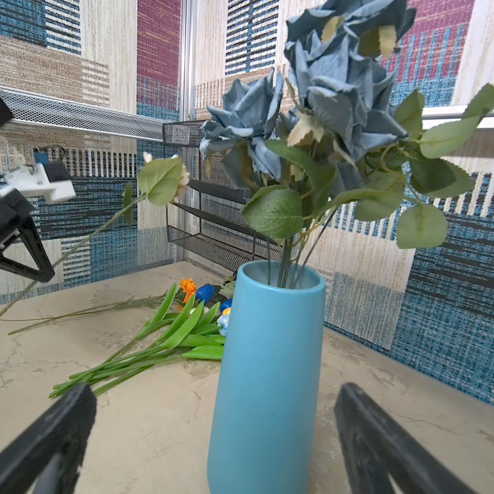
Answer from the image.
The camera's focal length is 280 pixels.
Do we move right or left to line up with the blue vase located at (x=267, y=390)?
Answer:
right
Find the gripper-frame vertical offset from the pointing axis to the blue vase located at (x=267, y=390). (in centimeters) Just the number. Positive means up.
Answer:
-10.1
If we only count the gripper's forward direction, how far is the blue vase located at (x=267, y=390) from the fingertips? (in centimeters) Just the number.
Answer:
8.0
